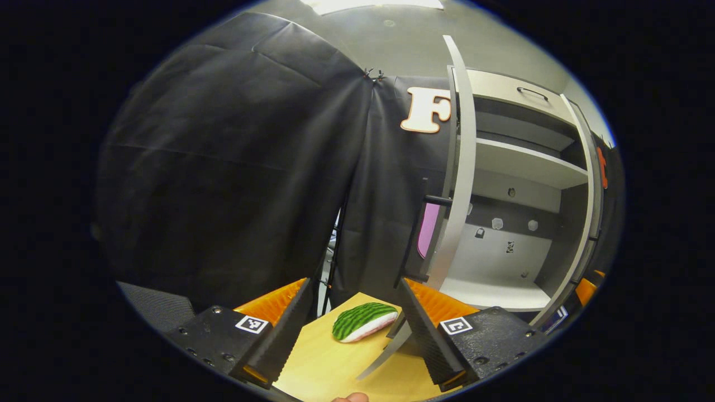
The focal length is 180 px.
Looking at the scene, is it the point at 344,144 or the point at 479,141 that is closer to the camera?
the point at 479,141

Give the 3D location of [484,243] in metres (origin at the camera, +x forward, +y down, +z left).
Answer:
(0.501, 0.161, -0.450)

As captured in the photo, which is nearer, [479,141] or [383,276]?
[479,141]

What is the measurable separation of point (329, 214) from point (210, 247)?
1.377ft

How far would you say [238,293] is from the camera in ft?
1.187

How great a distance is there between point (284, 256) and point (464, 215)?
511 millimetres

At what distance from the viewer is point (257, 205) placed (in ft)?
1.350

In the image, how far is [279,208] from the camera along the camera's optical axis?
1.507 ft

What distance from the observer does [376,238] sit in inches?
28.50

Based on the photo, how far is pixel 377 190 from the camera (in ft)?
2.373

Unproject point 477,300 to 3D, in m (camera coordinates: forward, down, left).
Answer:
(0.310, 0.278, -0.303)

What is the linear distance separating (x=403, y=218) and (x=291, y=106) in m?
0.597

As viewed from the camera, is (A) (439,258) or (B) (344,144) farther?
(B) (344,144)

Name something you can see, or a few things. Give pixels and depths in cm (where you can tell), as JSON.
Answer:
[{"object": "wooden counter", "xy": [318, 374]}, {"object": "watermelon-slice toy", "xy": [363, 328], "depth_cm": 42.9}]

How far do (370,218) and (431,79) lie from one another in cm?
84.4

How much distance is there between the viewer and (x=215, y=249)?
322 mm

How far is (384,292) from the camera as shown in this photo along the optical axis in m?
0.694

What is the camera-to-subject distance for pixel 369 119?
74.6 cm
